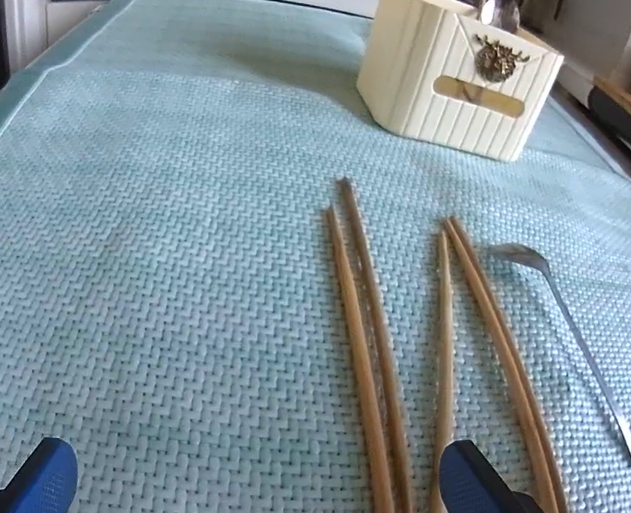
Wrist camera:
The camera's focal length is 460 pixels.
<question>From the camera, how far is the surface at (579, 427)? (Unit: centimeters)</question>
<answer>20.5 centimeters.</answer>
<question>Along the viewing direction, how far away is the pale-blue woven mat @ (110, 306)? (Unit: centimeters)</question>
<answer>19.7 centimeters.</answer>
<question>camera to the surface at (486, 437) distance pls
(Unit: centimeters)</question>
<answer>19.0 centimeters.</answer>
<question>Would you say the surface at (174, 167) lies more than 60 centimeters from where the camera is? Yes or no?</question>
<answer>No.</answer>
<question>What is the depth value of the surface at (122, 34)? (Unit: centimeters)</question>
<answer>49.0 centimeters.</answer>
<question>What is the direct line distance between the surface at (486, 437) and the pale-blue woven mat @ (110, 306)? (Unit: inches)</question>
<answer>7.2 inches.</answer>
